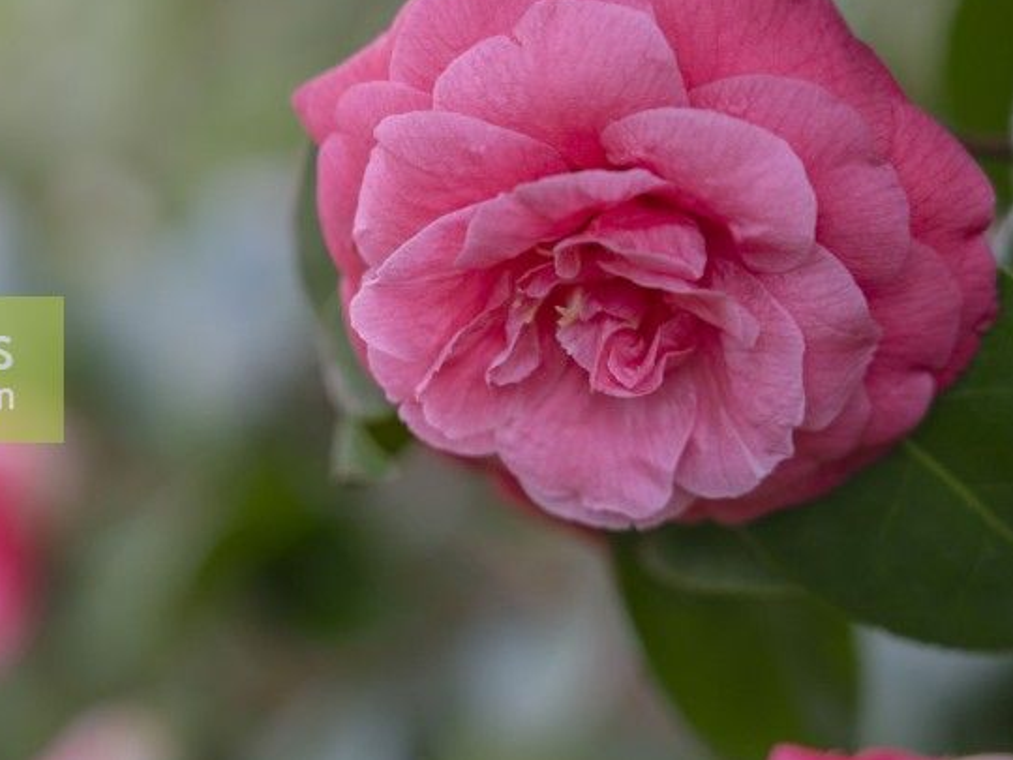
how far apart the layered petal rosette at column 650, row 226 and the green leaf at column 743, row 663
(in centimetres) Roughly is fine. Leave out the unit.
11

I'd like the distance from the camera to the layered petal rosette. (in centimetres) Roughly is fine. Leave out the unit.
33

What's the depth of the green leaf at column 743, row 663 in this frame in centimetres? Roughly is fine. Leave out the unit.
41

